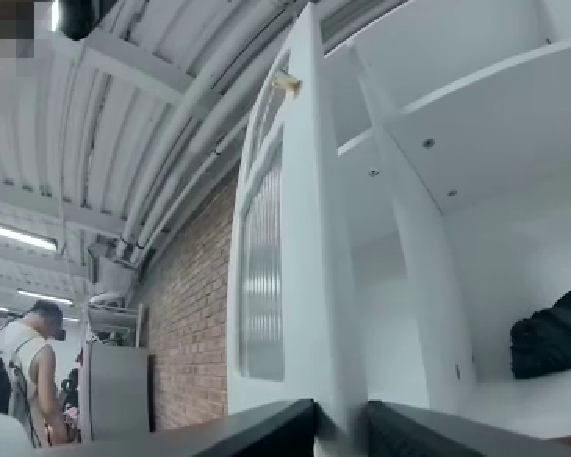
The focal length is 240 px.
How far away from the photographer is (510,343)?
0.701 ft

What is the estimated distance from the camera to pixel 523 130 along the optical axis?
0.707ft

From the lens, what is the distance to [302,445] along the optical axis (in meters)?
0.08

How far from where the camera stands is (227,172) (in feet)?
5.49

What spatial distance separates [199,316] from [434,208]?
128.7 cm

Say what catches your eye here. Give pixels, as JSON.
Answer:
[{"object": "open shelves", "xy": [538, 107]}]

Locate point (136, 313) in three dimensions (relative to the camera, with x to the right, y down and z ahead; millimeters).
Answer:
(-1722, 865, 2451)

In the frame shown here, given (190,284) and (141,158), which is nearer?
(190,284)

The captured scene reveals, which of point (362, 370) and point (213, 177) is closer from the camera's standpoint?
point (362, 370)

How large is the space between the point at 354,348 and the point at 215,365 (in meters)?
1.12

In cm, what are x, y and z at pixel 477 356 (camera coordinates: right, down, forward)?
(28.4, 18.0, 24.2)

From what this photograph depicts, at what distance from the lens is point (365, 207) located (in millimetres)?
391

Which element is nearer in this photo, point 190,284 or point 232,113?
point 232,113

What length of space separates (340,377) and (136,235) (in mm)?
2942

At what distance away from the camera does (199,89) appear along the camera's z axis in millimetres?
1153

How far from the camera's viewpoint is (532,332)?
0.17 meters

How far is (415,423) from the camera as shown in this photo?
0.06 metres

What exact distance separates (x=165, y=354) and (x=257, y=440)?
2.05 m
